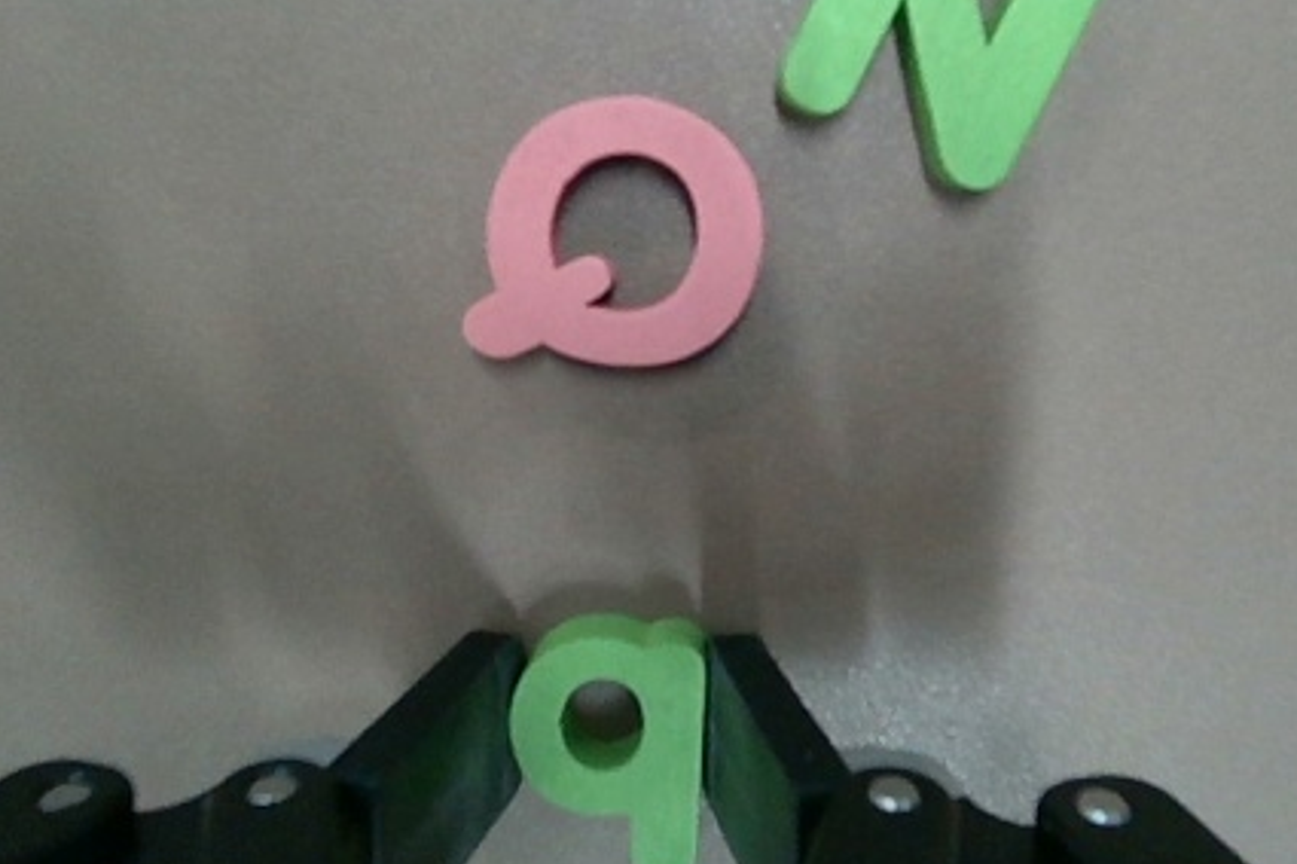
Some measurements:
To get to the pink letter located at (544, 303), must the green letter located at (978, 80) move right or left in the picture?
Left
With fingers that open to 2 cm, is the pink letter located at (544, 303) too wide for the gripper to close around it?
Yes
Considering only the image's vertical axis, to reach the green letter located at (978, 80), which way does the pink letter located at (544, 303) need to move?
Up
